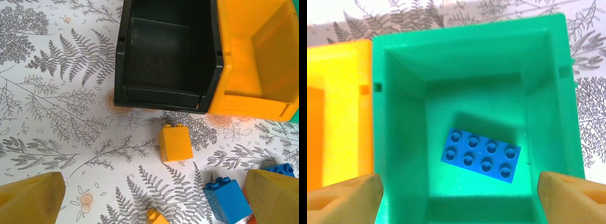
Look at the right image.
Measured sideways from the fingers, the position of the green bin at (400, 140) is 4.1 cm left.
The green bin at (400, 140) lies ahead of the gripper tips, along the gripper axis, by 3.8 cm.
